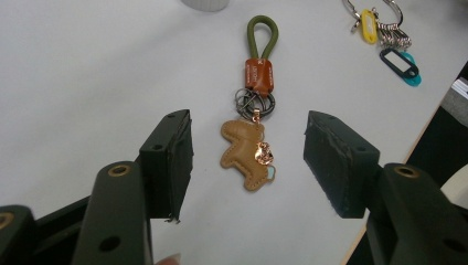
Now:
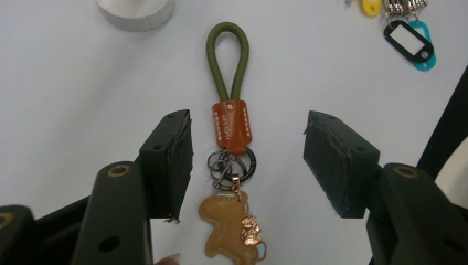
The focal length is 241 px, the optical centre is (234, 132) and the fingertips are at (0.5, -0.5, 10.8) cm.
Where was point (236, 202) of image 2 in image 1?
[254, 129]
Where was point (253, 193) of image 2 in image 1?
[269, 130]
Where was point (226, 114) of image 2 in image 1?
[256, 66]
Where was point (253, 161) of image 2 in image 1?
[272, 103]
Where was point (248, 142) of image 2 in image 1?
[270, 91]
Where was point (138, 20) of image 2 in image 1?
[202, 0]
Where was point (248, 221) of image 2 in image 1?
[263, 145]
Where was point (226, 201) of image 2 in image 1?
[246, 126]
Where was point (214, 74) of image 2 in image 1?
[250, 43]
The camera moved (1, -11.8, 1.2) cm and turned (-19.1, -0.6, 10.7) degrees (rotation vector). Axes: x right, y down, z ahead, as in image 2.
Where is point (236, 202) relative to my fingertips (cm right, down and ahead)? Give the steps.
In image 1: (254, 129)
Lens distortion: small
With the camera's turn undone = (254, 129) rotated by (19.1, 0.6, -10.7) degrees = (249, 41)
Parallax in y = 41 - 202 = -161 px
Pixels from centre = 41 - 132 = -91 px
Depth = (focal length * move down - pixels from centre * move ahead) / parallax = (241 * (-11.8) - (-91) * 1.2) / (-161) = (-2843.8 - (-109.2)) / (-161) = -2734.6 / (-161) = 17.0 cm
Right of the camera = (x - centre x) * depth / focal length = (236 - 234) * 17.0 / 241 = 0.1 cm
Down from the camera = (y - centre y) * depth / focal length = (202 - 132) * 17.0 / 241 = 4.9 cm
Offset = (right, down, depth) - fingertips = (0.1, 4.9, 17.0) - (0.5, -0.5, 10.8) = (-0.4, 5.4, 6.2) cm
Would the fingertips close on that exact spot? no
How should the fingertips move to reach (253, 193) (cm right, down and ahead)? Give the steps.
In image 1: (269, 130)
Lens distortion: small
With the camera's turn undone = (269, 130) rotated by (19.1, 0.6, -10.7) degrees = (265, 39)
Parallax in y = 39 - 193 = -154 px
Pixels from centre = 39 - 132 = -93 px
Depth = (focal length * move down - pixels from centre * move ahead) / parallax = (241 * (-11.8) - (-93) * 1.2) / (-154) = (-2843.8 - (-111.6)) / (-154) = -2732.2 / (-154) = 17.7 cm
Right of the camera = (x - centre x) * depth / focal length = (253 - 234) * 17.7 / 241 = 1.4 cm
Down from the camera = (y - centre y) * depth / focal length = (193 - 132) * 17.7 / 241 = 4.5 cm
Offset = (right, down, depth) - fingertips = (1.4, 4.5, 17.7) - (0.5, -0.5, 10.8) = (0.9, 5.0, 6.9) cm
Would the fingertips close on that exact spot? no
